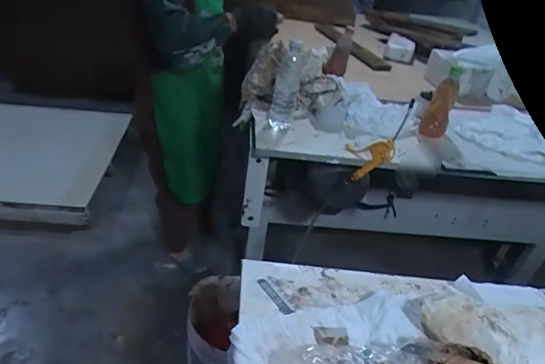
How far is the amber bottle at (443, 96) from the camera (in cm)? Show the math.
Opposite edges: (458, 64), (428, 138)
Real size ≈ 20.6 cm
Apparent size = √((458 − 428)² + (138 − 64)²) = 80 px
Focal length ≈ 420 px
Distance from the camera = focal length × real size ÷ apparent size = 420 × 20.6 ÷ 80 = 108.2 cm
